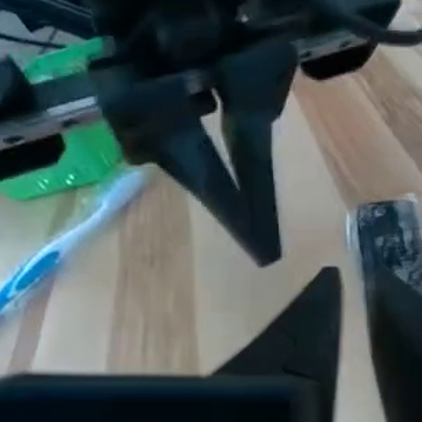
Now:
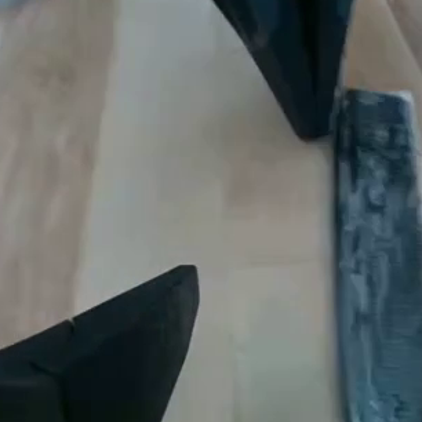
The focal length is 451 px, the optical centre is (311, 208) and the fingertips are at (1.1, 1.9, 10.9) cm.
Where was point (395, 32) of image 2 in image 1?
[392, 142]
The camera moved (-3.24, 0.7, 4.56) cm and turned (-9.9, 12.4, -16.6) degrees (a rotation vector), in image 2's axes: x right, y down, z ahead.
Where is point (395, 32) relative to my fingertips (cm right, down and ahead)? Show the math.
Same point in image 1: (392, 142)
Lens distortion: small
Without the rotation = (392, 142) rotated by (9.9, -12.4, 16.6) degrees = (323, 75)
Parallax in x = 323 - 395 = -72 px
Pixels from centre = 323 - 311 = 12 px
Depth = (focal length * move right - pixels from centre * move ahead) / parallax = (451 * (-3.24) - 12 * 4.56) / (-72) = (-1461.24 - 54.72) / (-72) = -1515.96 / (-72) = 21.1 cm
Right of the camera = (x - centre x) * depth / focal length = (395 - 311) * 21.1 / 451 = 3.9 cm
Down from the camera = (y - centre y) * depth / focal length = (32 - 208) * 21.1 / 451 = -8.2 cm
Offset = (right, down, depth) - fingertips = (3.9, -8.2, 21.1) - (1.1, 1.9, 10.9) = (2.8, -10.1, 10.2) cm
Between the fingers? no
